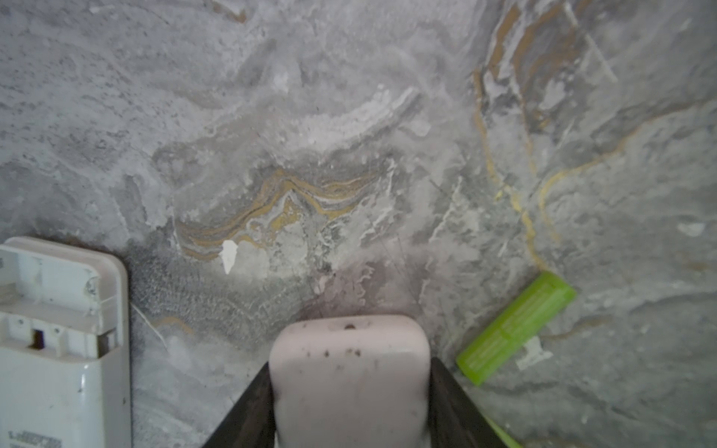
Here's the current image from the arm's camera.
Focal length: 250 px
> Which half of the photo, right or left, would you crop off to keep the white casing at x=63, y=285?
Right
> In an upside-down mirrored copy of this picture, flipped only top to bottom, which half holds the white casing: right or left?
Left
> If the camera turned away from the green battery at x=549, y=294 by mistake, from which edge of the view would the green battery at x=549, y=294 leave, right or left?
Right
